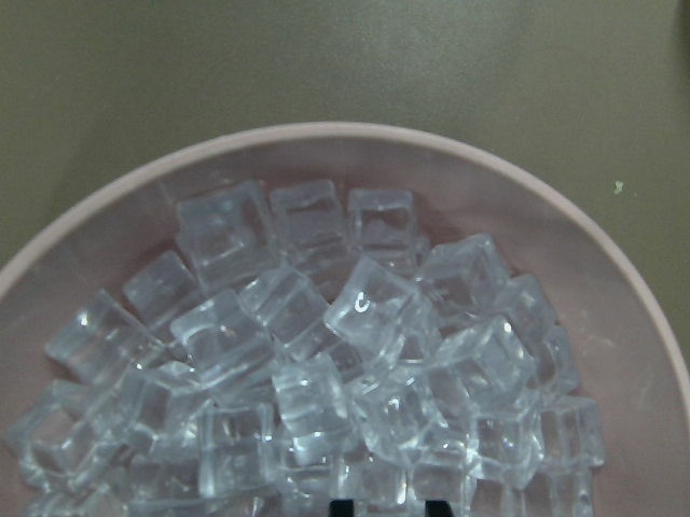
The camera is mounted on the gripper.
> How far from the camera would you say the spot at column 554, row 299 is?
The spot at column 554, row 299 sits about 16.8 centimetres away.
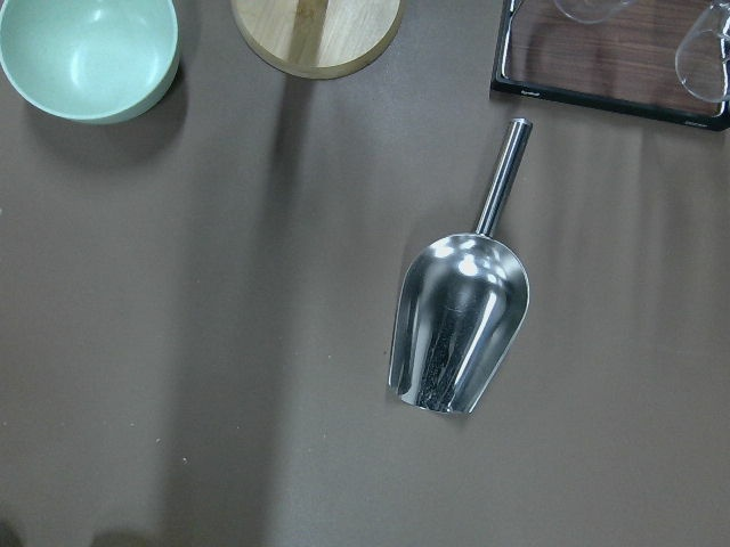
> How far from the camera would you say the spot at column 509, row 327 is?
The spot at column 509, row 327 sits about 40.8 centimetres away.
